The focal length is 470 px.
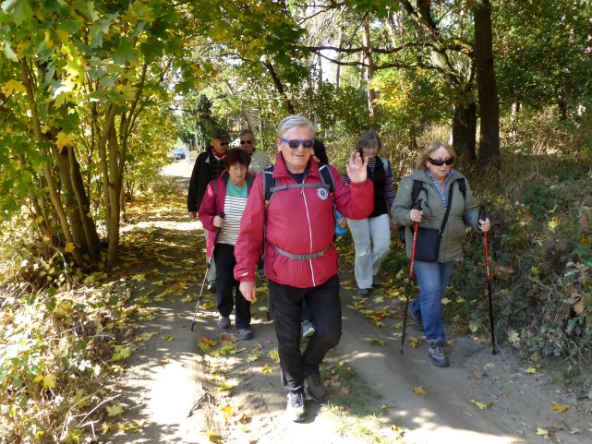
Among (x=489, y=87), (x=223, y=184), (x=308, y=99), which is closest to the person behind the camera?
(x=223, y=184)

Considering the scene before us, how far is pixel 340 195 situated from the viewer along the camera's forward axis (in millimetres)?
3429

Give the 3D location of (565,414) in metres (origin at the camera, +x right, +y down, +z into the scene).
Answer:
(2.12, 1.53, 3.78)

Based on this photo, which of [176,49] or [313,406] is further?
[176,49]

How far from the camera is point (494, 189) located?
637cm

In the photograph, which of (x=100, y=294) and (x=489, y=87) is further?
(x=489, y=87)

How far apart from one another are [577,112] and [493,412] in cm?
675

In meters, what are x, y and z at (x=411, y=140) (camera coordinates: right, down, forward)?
(2.30, -1.62, 9.55)

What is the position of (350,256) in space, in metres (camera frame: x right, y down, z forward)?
(0.91, 0.58, 7.89)

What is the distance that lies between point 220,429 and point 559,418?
266cm

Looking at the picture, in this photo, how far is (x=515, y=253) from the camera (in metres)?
5.17

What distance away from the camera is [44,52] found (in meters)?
2.72

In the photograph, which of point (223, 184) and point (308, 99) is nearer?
point (223, 184)

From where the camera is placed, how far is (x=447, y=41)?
8.25m

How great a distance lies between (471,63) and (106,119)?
20.2ft

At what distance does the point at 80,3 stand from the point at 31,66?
3.56 metres

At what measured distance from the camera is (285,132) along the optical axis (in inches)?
127

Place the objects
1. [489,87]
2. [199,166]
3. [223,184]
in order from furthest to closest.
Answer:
[489,87]
[199,166]
[223,184]

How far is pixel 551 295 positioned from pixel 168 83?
787cm

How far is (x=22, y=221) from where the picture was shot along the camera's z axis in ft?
23.9

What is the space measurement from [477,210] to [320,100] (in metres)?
6.78

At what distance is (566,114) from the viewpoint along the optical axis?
905cm

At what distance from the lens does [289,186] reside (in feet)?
10.8
